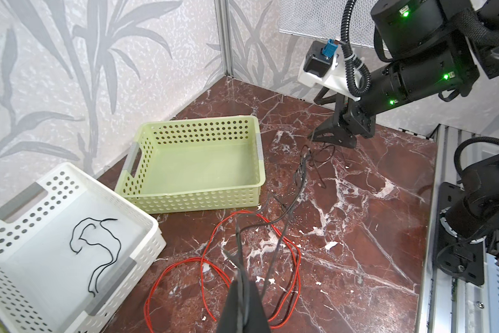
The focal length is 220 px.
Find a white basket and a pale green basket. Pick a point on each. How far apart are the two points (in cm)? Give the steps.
White basket: at (19, 260), depth ≈ 42.6 cm
Pale green basket: at (201, 168), depth ≈ 55.3 cm
Difference across the image ≈ 37.7 cm
Depth difference = 55.3 − 42.6 = 12.7 cm
Total distance = √(difference across the image² + depth difference²) = √(37.7² + 12.7²) = 39.8 cm
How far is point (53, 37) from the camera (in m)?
0.424
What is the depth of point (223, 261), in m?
0.414
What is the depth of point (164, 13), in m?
0.594
